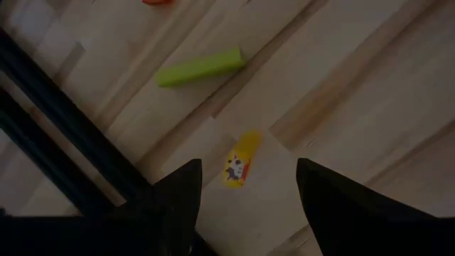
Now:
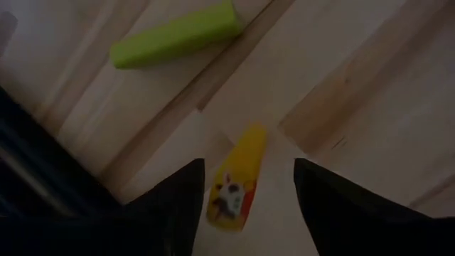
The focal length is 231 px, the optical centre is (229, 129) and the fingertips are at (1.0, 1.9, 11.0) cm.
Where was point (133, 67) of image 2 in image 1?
[169, 86]
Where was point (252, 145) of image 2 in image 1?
[250, 141]
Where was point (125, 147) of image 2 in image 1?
[157, 142]
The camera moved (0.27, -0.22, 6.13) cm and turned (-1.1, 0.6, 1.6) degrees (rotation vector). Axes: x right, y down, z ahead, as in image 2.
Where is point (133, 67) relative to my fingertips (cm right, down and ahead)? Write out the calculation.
Match in image 1: (169, 86)
Lens distortion: small
With the camera's turn undone = (169, 86) rotated by (1.1, -0.6, -1.6) degrees = (165, 83)
Parallax in x = 165 - 133 = 32 px
Pixels from centre = 165 - 229 = -64 px
Depth = (focal length * move right - pixels from centre * move ahead) / parallax = (231 * 0.27 - (-64) * 6.13) / 32 = (62.37 - (-392.32)) / 32 = 454.69 / 32 = 14.2 cm
Right of the camera = (x - centre x) * depth / focal length = (133 - 229) * 14.2 / 231 = -5.9 cm
Down from the camera = (y - centre y) * depth / focal length = (67 - 129) * 14.2 / 231 = -3.8 cm
Offset = (right, down, depth) - fingertips = (-5.9, -3.8, 14.2) - (1.0, 1.9, 11.0) = (-6.9, -5.7, 3.2) cm
Between the fingers? no
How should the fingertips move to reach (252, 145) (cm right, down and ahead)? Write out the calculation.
Match in image 1: (250, 141)
Lens distortion: small
With the camera's turn undone = (250, 141) rotated by (1.1, -0.6, -1.6) degrees = (248, 136)
Parallax in y = 136 - 145 = -9 px, too small to triangulate
Estimated depth ≈ 11.0 cm
Right of the camera = (x - centre x) * depth / focal length = (252 - 229) * 11.0 / 231 = 1.1 cm
Down from the camera = (y - centre y) * depth / focal length = (145 - 129) * 11.0 / 231 = 0.8 cm
Offset = (right, down, depth) - fingertips = (1.1, 0.8, 11.0) - (1.0, 1.9, 11.0) = (0.1, -1.1, 0.0) cm
Between the fingers? maybe
